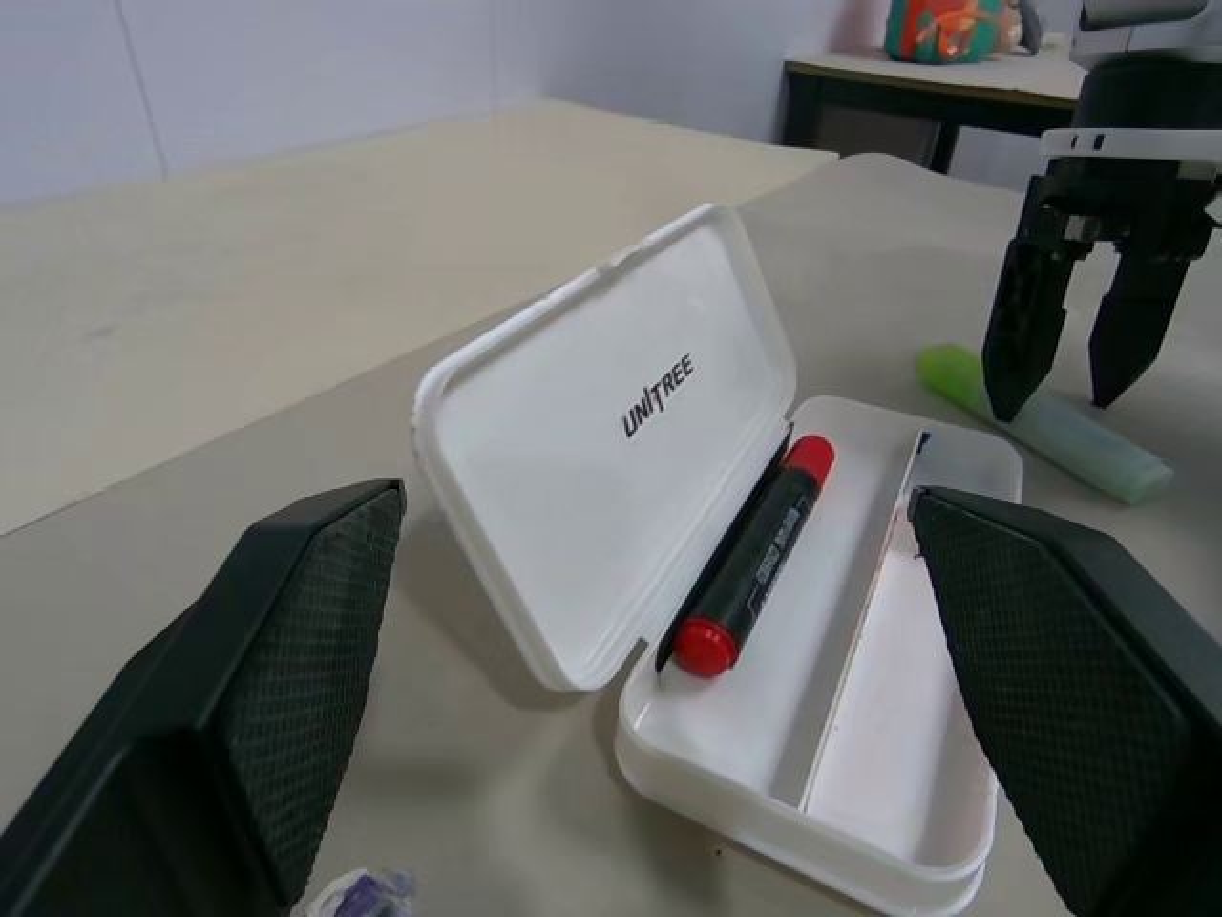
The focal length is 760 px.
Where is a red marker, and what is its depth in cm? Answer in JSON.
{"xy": [711, 639], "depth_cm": 17.6}
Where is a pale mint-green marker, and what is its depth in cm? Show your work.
Location: (1062, 434)
Endpoints: (922, 352), (1159, 492)
Size in pixels = sqrt((1159 - 922)**2 + (492 - 352)**2) = 275 px
Real size ~ 10.5 cm
Distance = focal length * real size / size in pixels = 760 * 10.5 / 275 = 29.0 cm
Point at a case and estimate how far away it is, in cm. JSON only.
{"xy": [596, 438], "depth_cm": 18.9}
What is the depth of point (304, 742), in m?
0.07
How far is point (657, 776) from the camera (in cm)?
15.5
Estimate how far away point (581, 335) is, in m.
0.19
